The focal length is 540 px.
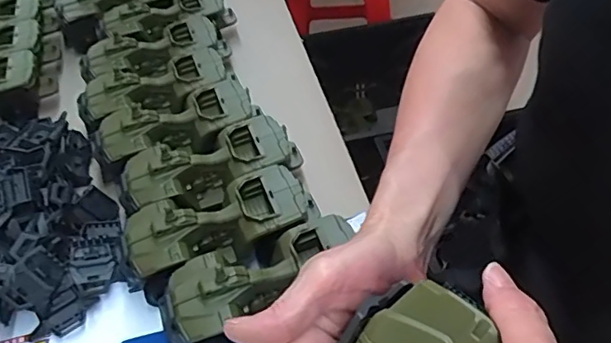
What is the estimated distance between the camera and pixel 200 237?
0.517 meters

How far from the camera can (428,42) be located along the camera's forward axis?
387 mm

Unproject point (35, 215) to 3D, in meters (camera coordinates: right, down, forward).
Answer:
(-0.269, 0.044, 0.541)

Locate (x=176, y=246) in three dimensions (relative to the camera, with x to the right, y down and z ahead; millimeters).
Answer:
(-117, 68, 489)

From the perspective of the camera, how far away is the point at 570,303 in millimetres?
214

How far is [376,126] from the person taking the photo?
5.215 feet

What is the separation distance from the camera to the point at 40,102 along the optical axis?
2.378 ft

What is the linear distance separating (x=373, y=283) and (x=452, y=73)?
0.526ft

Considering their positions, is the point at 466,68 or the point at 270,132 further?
the point at 270,132

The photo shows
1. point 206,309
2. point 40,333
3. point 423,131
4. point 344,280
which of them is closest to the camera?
point 344,280

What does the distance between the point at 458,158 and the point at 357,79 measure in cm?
123.0

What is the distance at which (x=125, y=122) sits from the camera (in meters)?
0.598

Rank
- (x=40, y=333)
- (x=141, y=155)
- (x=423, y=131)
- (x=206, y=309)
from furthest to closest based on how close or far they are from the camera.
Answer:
(x=141, y=155), (x=40, y=333), (x=206, y=309), (x=423, y=131)

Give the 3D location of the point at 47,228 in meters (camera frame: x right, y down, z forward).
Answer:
(-0.252, 0.056, 0.529)

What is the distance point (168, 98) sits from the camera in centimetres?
68.1

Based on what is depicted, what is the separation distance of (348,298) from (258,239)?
9.81 inches

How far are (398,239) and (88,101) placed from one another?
0.479 metres

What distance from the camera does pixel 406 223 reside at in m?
0.310

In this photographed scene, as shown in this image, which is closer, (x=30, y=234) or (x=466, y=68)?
(x=466, y=68)

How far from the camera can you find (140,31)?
73.6 cm

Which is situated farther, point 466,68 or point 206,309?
point 206,309

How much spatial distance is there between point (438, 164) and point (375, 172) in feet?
2.854

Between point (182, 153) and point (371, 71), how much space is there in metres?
1.064
